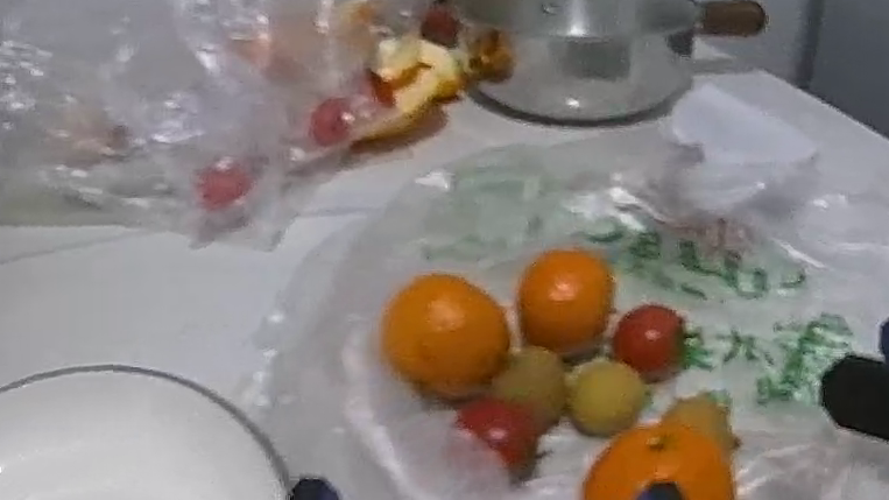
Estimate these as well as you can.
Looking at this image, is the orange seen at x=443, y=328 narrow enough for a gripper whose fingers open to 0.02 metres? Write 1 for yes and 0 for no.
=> 0
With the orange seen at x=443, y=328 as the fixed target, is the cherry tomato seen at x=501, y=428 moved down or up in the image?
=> up
